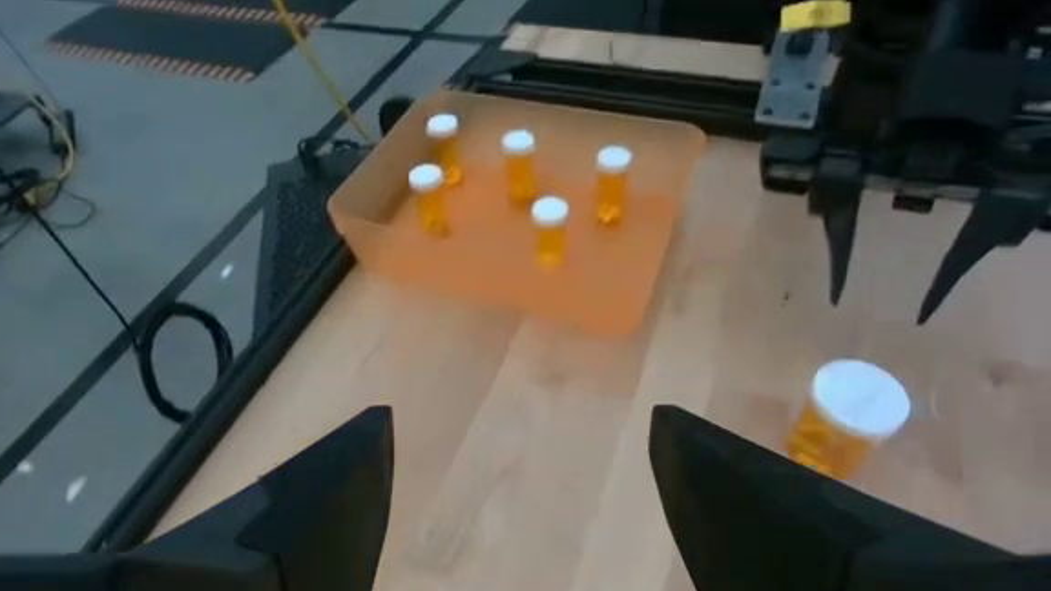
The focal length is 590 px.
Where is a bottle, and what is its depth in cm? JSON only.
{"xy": [444, 123], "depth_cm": 51.2}
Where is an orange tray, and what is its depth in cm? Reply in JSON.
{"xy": [477, 265], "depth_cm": 42.1}
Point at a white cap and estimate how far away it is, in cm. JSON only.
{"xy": [858, 393], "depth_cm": 30.5}
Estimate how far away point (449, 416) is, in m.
0.40
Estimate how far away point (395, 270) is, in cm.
47.2
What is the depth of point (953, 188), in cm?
33.9
